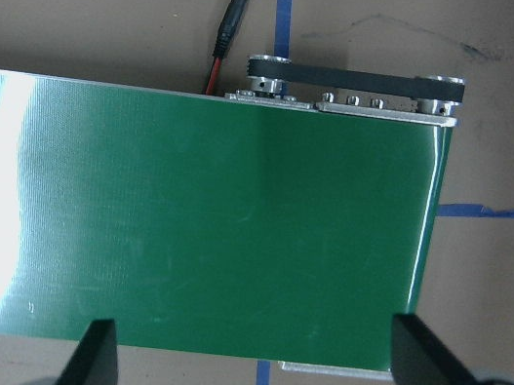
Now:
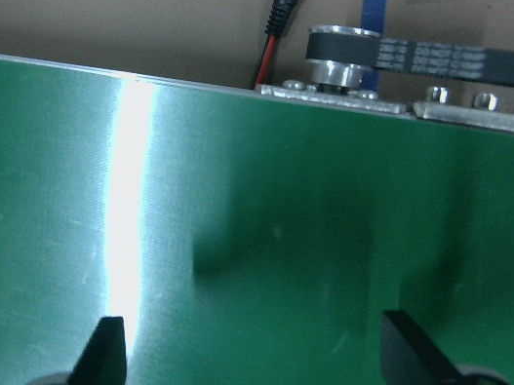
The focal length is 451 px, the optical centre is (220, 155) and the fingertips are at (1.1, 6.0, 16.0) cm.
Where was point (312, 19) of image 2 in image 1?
[242, 47]
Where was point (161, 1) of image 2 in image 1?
[133, 30]
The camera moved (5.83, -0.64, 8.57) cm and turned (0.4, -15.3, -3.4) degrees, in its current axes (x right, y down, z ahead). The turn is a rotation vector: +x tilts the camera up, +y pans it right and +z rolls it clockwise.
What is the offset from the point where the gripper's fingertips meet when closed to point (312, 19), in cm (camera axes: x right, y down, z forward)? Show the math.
Match in image 1: (242, 47)
Lens distortion: small
With the camera's turn undone = (242, 47) rotated by (-0.4, 15.3, 3.4) degrees = (374, 50)
Disparity in x = 374 - 312 = 62 px
Pixels from centre = 374 - 220 = 154 px
Depth = (focal length * move right - pixels from centre * move ahead) / disparity = (451 * 5.83 - 154 * 8.57) / 62 = (2629.33 - 1319.78) / 62 = 1309.55 / 62 = 21.1 cm
Right of the camera = (x - centre x) * depth / focal length = (312 - 220) * 21.1 / 451 = 4.3 cm
Down from the camera = (y - centre y) * depth / focal length = (19 - 155) * 21.1 / 451 = -6.4 cm
From the fingertips = (right, down, depth) - fingertips = (4.3, -6.4, 21.1) - (1.1, 6.0, 16.0) = (3.2, -12.4, 5.1) cm
Would the fingertips close on that exact spot? no
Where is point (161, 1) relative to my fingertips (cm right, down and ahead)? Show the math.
Match in image 1: (133, 30)
Lens distortion: small
With the camera's turn undone = (133, 30) rotated by (-0.4, 15.3, 3.4) degrees = (262, 34)
Disparity in x = 262 - 161 = 101 px
Pixels from centre = 262 - 220 = 42 px
Depth = (focal length * move right - pixels from centre * move ahead) / disparity = (451 * 5.83 - 42 * 8.57) / 101 = (2629.33 - 359.94) / 101 = 2269.39 / 101 = 22.5 cm
Right of the camera = (x - centre x) * depth / focal length = (161 - 220) * 22.5 / 451 = -2.9 cm
Down from the camera = (y - centre y) * depth / focal length = (1 - 155) * 22.5 / 451 = -7.7 cm
From the fingertips = (right, down, depth) - fingertips = (-2.9, -7.7, 22.5) - (1.1, 6.0, 16.0) = (-4.0, -13.7, 6.5) cm
Would the fingertips close on that exact spot? no
